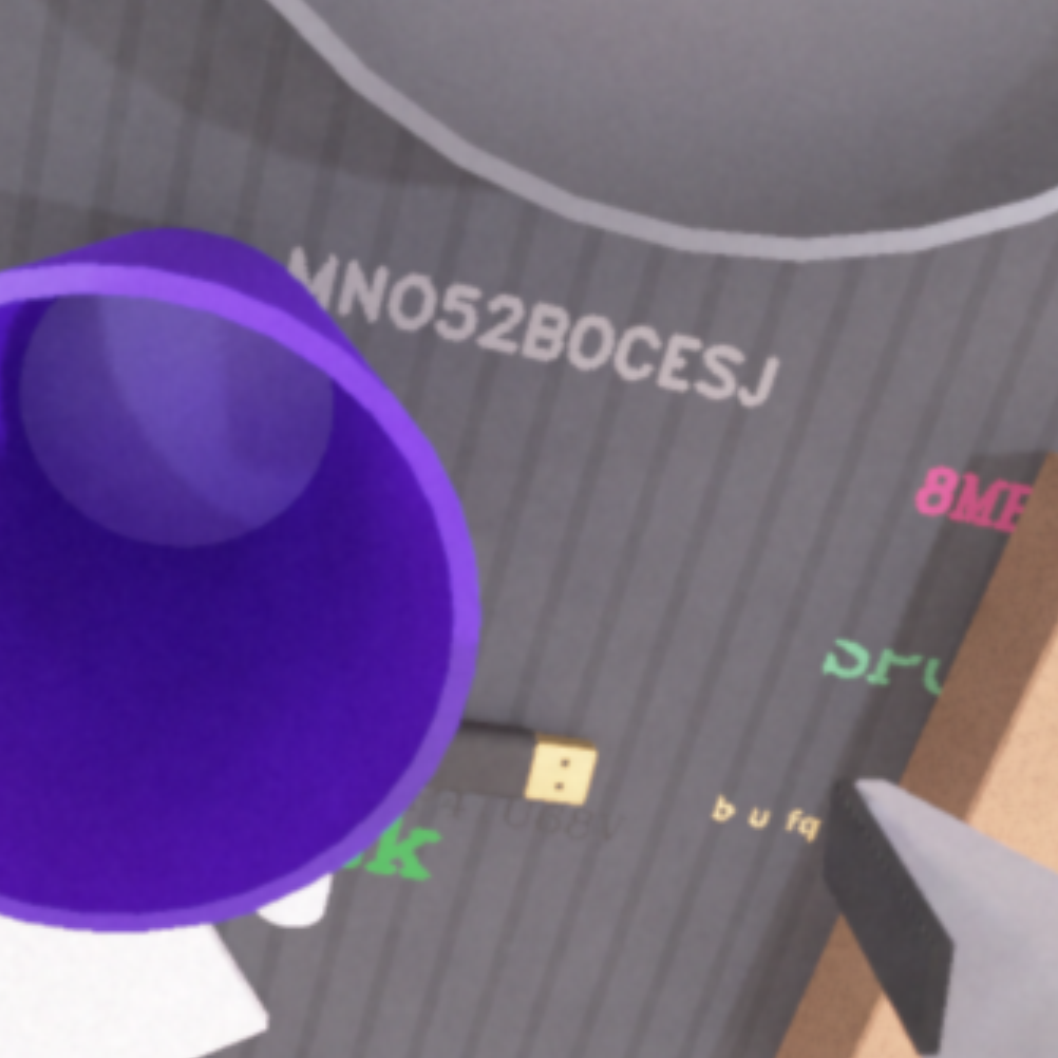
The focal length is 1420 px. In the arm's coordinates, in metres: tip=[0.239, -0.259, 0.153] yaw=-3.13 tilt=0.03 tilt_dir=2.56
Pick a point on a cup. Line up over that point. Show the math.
Cup: pixel (106, 587)
Spot straight below the gripper: (354, 619)
Error right in the image ≈ -0.040 m
Error up in the image ≈ -0.009 m (measured in the arm's xy plane; from this camera angle, the point appears above the landing spot)
Image right, in the arm's axes = (cos(yaw), sin(yaw)) = (cos(-3.13), sin(-3.13)) = (-1.000, -0.012)
Image up, in the arm's axes = (-sin(yaw), cos(yaw)) = (0.012, -1.000)
Move = error right · image right + error up · image up = -0.040 · (-1.000, -0.012) + (-0.009) · (0.012, -1.000) = (0.040, 0.009) m
New position = tip + move = (0.239, -0.259) + (0.040, 0.009) = (0.279, -0.250) m
Length of the move = √(0.040² + 0.009²) = 0.041 m
Lined up to begin with (within 0.02 m)? 0.041 ≥ 0.02, so no
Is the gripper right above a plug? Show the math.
Plug: pixel (514, 764)
Spot straight below the gripper: (354, 619)
Error right in the image ≈ 0.031 m
Error up in the image ≈ -0.055 m
Image right, in the arm's axes = (cos(yaw), sin(yaw)) = (cos(-3.13), sin(-3.13)) = (-1.000, -0.012)
Image up, in the arm's axes = (-sin(yaw), cos(yaw)) = (0.012, -1.000)
Move = error right · image right + error up · image up = 0.031 · (-1.000, -0.012) + (-0.055) · (0.012, -1.000) = (-0.032, 0.055) m
New position = tip + move = (0.239, -0.259) + (-0.032, 0.055) = (0.207, -0.204) m
Length of the move = √((-0.032)² + 0.055²) = 0.064 m
Lined up (within 0.02 m)? 0.064 ≥ 0.02, so no
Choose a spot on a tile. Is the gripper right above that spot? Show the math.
Tile: pixel (49, 1005)
Spot straight below the gripper: (354, 619)
Error right in the image ≈ -0.062 m
Error up in the image ≈ -0.109 m
Image right, in the arm's axes = (cos(yaw), sin(yaw)) = (cos(-3.13), sin(-3.13)) = (-1.000, -0.012)
Image up, in the arm's axes = (-sin(yaw), cos(yaw)) = (0.012, -1.000)
Move = error right · image right + error up · image up = -0.062 · (-1.000, -0.012) + (-0.109) · (0.012, -1.000) = (0.061, 0.110) m
New position = tip + move = (0.239, -0.259) + (0.061, 0.110) = (0.300, -0.149) m
Length of the move = √(0.061² + 0.110²) = 0.126 m
Lined up (within 0.02 m)? 0.126 ≥ 0.02, so no
